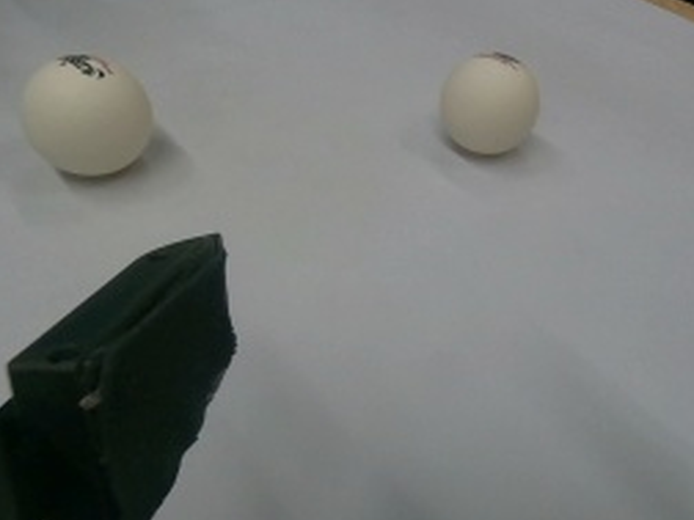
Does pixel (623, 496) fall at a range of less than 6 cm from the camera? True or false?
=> false
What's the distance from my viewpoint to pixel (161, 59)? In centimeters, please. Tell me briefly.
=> The camera is separated from pixel (161, 59) by 28.4 cm.
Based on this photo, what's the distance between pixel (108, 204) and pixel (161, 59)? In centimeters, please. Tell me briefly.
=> distance from pixel (108, 204) to pixel (161, 59) is roughly 10.5 cm
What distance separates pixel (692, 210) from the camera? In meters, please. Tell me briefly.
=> In this image, the depth of pixel (692, 210) is roughly 0.222 m.
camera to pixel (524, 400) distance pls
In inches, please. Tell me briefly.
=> From where the picture was taken, pixel (524, 400) is about 6.3 in away.
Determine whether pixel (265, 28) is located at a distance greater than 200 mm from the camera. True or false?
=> true
